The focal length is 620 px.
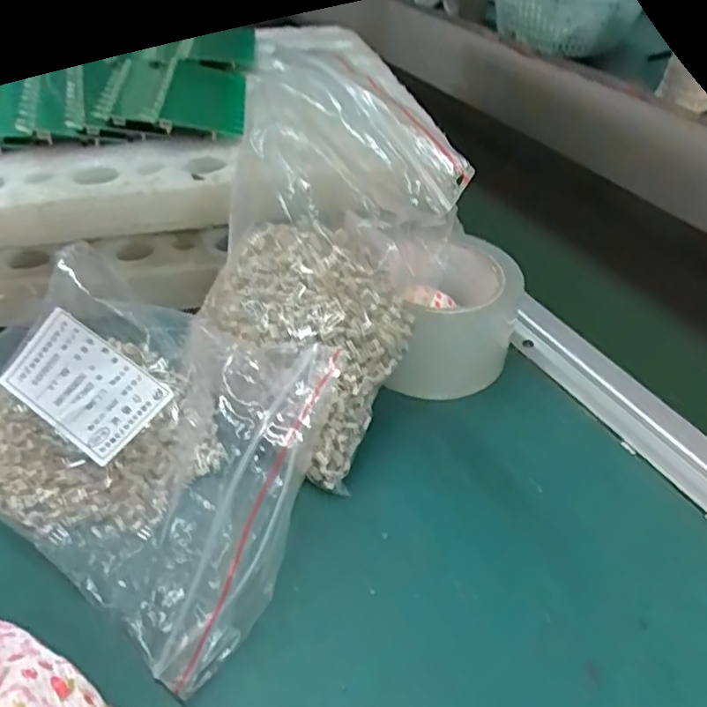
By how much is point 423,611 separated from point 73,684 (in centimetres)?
14.6

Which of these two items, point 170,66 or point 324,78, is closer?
point 324,78

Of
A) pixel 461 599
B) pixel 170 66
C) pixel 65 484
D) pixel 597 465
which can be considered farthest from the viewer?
pixel 170 66

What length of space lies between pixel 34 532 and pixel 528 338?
320 mm

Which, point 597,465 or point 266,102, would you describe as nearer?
point 266,102

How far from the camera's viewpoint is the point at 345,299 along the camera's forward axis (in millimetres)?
332

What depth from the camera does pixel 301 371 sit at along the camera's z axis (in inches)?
11.64

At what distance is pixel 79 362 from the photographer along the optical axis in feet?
1.074

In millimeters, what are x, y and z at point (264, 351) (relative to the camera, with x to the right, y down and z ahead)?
(-45, -1, 310)

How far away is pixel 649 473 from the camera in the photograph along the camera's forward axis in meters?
0.353

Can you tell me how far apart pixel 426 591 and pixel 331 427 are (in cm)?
9.3

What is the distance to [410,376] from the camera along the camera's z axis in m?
0.363

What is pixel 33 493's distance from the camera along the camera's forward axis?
1.041ft

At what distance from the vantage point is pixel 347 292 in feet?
1.111

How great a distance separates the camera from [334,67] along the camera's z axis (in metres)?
0.312

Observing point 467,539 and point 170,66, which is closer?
point 467,539

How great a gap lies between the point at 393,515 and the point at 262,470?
0.088 m

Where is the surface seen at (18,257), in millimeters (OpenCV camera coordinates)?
(-225, -64, 417)

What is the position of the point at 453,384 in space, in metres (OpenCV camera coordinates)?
(0.063, 0.020, 0.389)

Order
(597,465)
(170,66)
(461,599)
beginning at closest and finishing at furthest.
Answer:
(461,599)
(597,465)
(170,66)

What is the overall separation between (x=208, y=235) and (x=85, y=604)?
0.250 metres

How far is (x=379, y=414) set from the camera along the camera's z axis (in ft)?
1.178

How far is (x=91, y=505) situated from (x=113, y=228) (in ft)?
0.605
